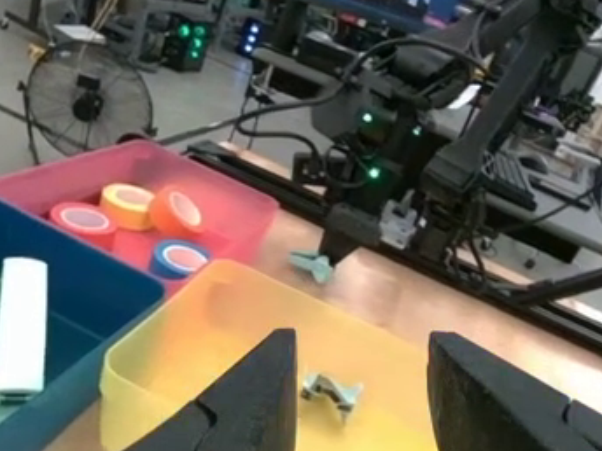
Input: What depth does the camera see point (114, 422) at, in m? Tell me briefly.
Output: Measured from the camera, point (114, 422) is 0.328 metres away.
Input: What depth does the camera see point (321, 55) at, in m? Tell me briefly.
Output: Measured from the camera, point (321, 55) is 1.137 metres away.
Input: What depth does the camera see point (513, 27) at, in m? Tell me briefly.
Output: Measured from the camera, point (513, 27) is 0.622 metres away.
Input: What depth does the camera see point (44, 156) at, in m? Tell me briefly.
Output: Measured from the camera, point (44, 156) is 2.745 metres away.
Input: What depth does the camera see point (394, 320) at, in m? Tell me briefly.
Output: Measured from the camera, point (394, 320) is 0.629 metres away.
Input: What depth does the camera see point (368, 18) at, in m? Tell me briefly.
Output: Measured from the camera, point (368, 18) is 1.235 metres away.
